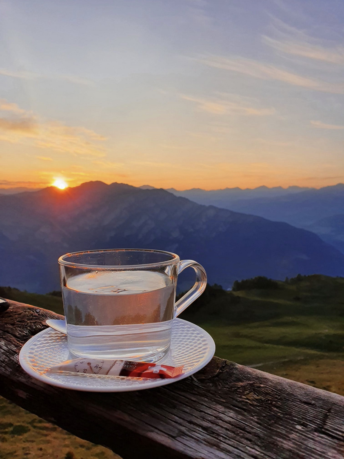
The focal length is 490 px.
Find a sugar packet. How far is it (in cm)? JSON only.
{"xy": [117, 368], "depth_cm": 34.4}
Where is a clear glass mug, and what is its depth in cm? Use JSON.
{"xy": [123, 301], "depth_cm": 36.2}
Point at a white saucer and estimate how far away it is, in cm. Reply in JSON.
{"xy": [57, 351], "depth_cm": 39.6}
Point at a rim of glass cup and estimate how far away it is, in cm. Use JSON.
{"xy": [118, 266], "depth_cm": 35.6}
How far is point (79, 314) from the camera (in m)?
0.374
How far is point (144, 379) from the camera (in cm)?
33.6
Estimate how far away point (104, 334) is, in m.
0.369
